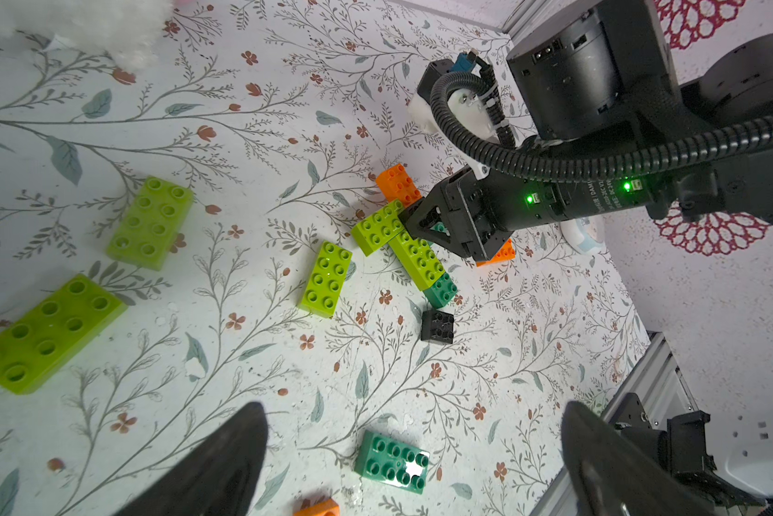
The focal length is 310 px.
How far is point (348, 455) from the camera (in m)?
0.28
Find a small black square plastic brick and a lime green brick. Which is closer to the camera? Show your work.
Small black square plastic brick: pixel (436, 320), depth ≈ 34.7 cm
Lime green brick: pixel (143, 237), depth ≈ 23.8 cm
Depths: 23.8 < 34.7
Answer: lime green brick
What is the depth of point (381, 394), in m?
0.31
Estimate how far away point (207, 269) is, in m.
0.27
